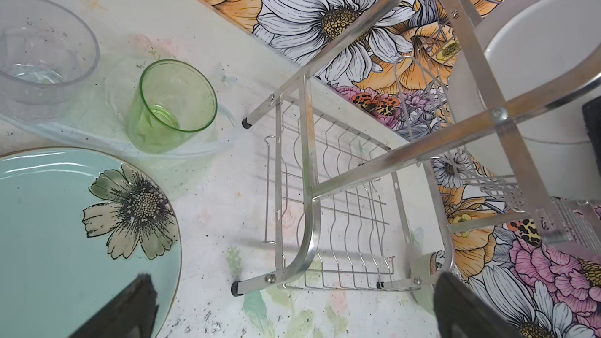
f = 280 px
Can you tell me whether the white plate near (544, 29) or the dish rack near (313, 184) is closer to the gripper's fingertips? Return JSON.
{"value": "dish rack"}
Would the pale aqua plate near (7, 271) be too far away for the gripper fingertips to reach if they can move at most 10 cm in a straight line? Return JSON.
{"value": true}
